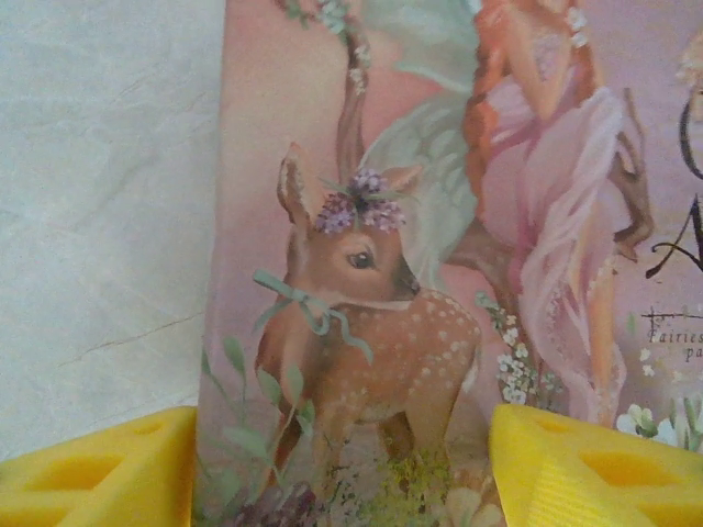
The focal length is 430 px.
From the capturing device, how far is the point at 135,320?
0.154 metres

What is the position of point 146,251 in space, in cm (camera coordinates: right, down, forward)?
(-7.2, -0.5, 15.6)

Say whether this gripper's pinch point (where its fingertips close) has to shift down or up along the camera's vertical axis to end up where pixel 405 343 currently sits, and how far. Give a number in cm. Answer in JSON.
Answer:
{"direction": "up", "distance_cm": 1.8}

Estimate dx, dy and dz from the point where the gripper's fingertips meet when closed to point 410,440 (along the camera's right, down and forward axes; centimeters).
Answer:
(1.3, 0.3, 0.1)

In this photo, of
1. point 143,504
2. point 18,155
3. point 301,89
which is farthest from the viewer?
point 18,155

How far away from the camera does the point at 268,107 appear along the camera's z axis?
9.1 centimetres

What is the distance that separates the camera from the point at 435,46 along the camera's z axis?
0.336ft

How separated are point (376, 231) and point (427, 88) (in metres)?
0.037

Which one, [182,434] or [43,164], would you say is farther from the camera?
[43,164]

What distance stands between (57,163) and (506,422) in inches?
6.24

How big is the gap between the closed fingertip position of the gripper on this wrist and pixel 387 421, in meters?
0.008

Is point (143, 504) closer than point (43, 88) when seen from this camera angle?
Yes

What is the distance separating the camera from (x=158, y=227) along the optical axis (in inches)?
6.26

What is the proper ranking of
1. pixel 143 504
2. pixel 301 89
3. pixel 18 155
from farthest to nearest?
pixel 18 155 → pixel 301 89 → pixel 143 504

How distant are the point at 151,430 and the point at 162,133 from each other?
118mm

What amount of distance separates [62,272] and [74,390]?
4.1 centimetres

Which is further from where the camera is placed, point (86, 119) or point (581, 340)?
point (86, 119)

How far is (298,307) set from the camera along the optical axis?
0.090m

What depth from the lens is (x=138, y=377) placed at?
155 millimetres

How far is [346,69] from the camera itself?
96mm

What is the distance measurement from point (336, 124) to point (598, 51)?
0.079 meters

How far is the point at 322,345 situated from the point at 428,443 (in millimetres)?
32

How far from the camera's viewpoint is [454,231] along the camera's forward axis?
0.102 metres

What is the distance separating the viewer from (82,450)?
7.1 cm

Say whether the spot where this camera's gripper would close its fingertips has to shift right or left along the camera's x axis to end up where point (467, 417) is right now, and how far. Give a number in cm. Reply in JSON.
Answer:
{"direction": "right", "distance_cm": 2.7}

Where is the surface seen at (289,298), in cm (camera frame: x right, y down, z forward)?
(-1.2, 0.7, 9.0)

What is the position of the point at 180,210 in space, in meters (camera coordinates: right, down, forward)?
(-0.062, -0.021, 0.162)
